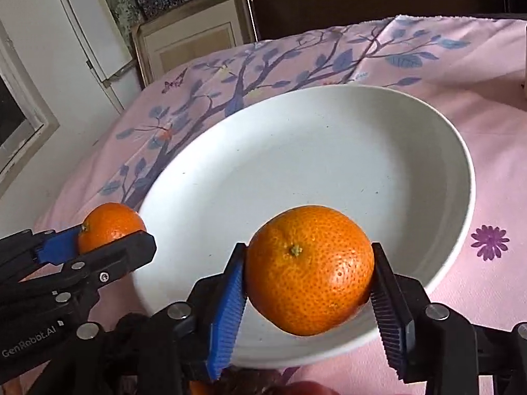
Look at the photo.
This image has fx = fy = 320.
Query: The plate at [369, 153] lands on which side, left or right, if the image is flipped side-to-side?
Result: Left
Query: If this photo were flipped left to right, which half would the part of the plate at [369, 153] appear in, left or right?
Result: Left
